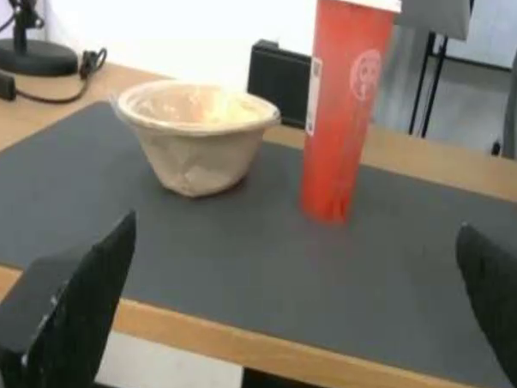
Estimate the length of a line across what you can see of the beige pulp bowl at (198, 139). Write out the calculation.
Actual size ≈ 13.4 cm
Edge pixels: (127, 122), (255, 154)
Size in pixels = √((255 - 127)² + (154 - 122)²) = 132 px
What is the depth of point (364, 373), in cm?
28.1
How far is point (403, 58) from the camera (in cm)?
292.6
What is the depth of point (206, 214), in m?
0.41
